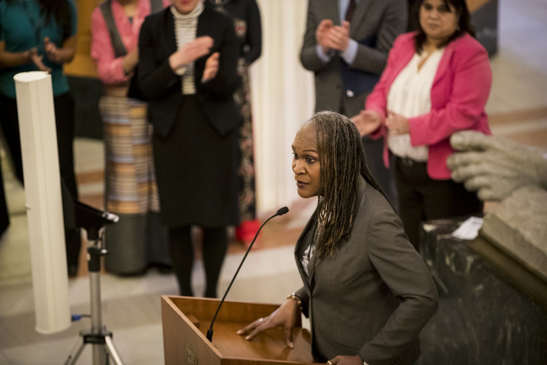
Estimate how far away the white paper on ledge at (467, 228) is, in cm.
584.8
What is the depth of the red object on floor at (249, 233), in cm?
938.3
